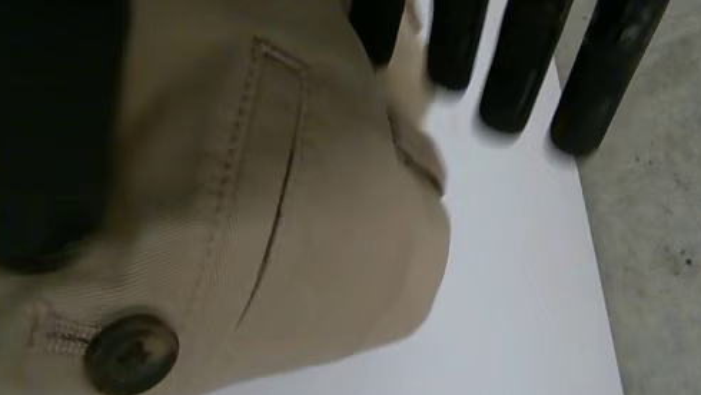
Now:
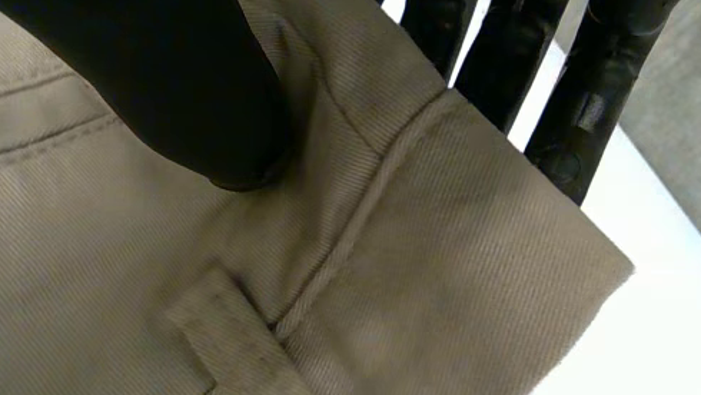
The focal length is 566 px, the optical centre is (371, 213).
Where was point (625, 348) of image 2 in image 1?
[479, 269]
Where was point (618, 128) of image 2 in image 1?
hidden
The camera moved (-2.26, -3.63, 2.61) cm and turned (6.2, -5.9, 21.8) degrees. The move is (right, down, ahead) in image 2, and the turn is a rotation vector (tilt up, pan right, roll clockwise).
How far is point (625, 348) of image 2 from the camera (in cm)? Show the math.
Same point in image 1: (479, 269)
Lens distortion: small
Without the rotation = (479, 269) rotated by (-6.2, 5.9, -21.8) degrees = (567, 275)
Parallax in y = 275 - 348 = -73 px
Pixels from centre = 275 - 213 = 62 px
Depth = (focal length * move down - pixels from centre * move ahead) / parallax = (566 * (-3.63) - 62 * 2.61) / (-73) = (-2054.58 - 161.82) / (-73) = -2216.4 / (-73) = 30.4 cm
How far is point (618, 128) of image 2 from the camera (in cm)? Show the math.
Same point in image 1: hidden, so can't triangulate
Estimated depth: about 53.6 cm
